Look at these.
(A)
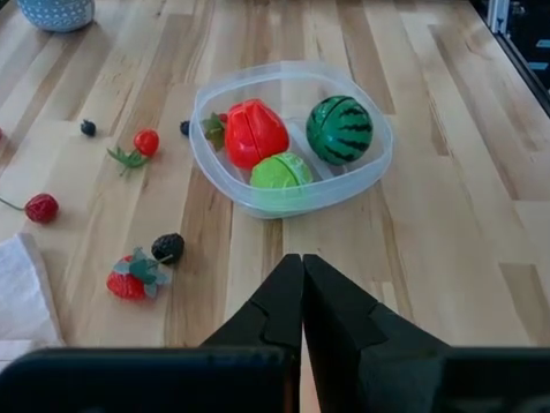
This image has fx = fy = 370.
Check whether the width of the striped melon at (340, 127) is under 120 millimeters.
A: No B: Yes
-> B: Yes
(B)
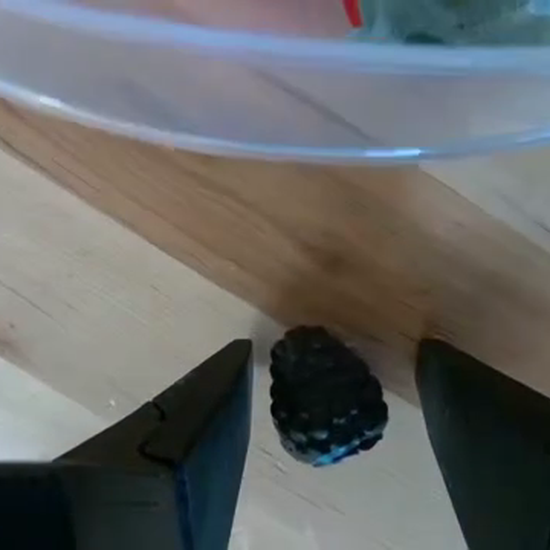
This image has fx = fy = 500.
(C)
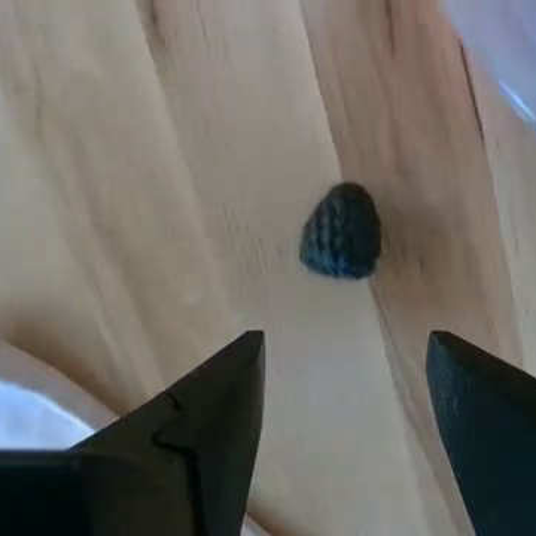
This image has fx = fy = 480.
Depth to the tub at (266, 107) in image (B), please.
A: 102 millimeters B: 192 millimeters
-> A: 102 millimeters
